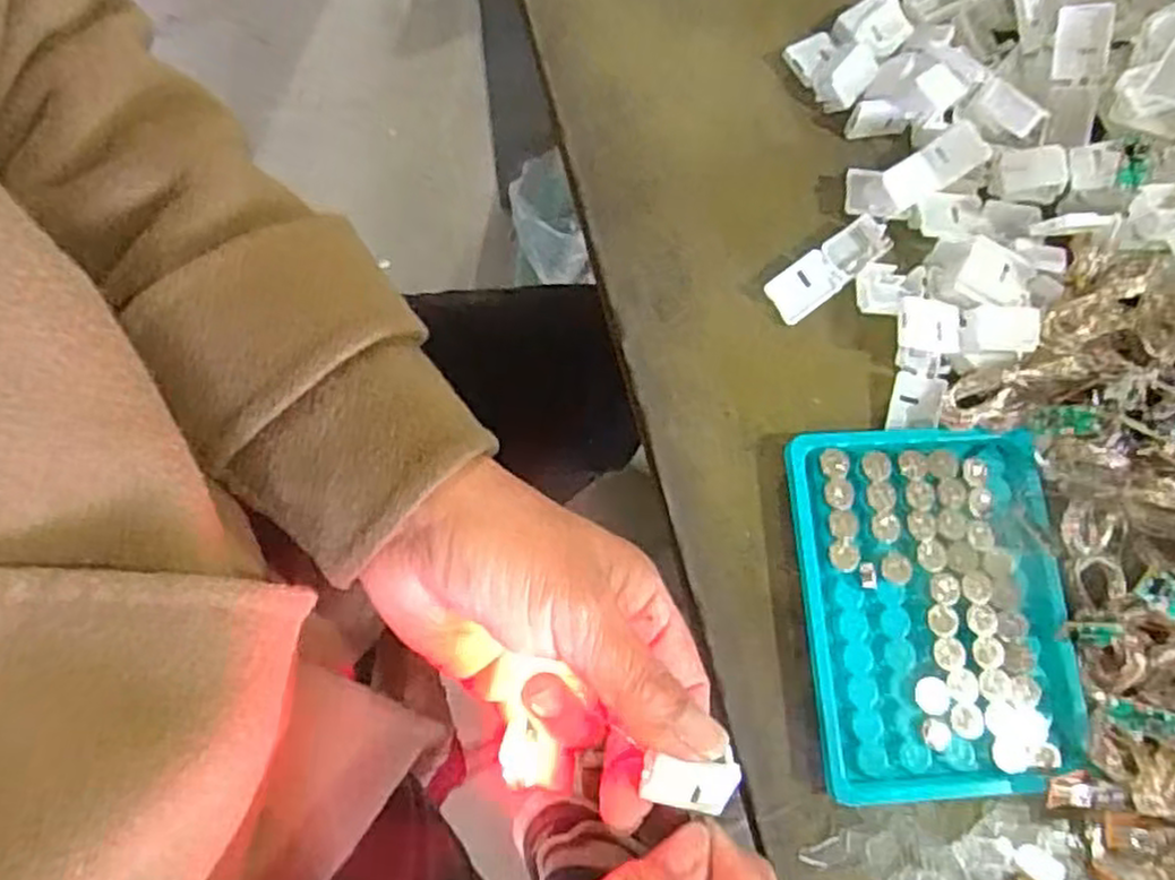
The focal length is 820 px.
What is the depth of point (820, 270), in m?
0.327
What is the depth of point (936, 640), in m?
0.292
